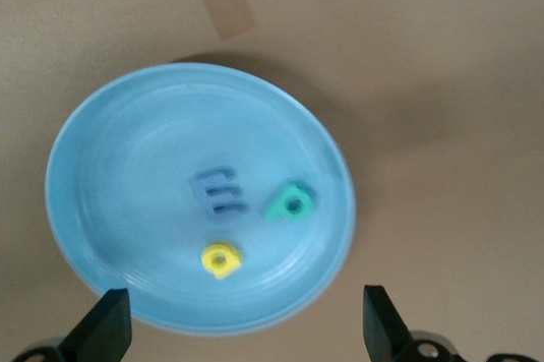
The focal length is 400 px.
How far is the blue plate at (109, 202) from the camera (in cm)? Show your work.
Real size: about 19.6 cm
Edge pixels: (50, 154), (350, 244)
Size in pixels = sqrt((350 - 50)^2 + (244 - 154)^2) = 313 px
Distance = focal length * real size / size in pixels = 400 * 19.6 / 313 = 25.0 cm
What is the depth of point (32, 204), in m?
0.282
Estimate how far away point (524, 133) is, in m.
0.257
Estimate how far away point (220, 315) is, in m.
0.293
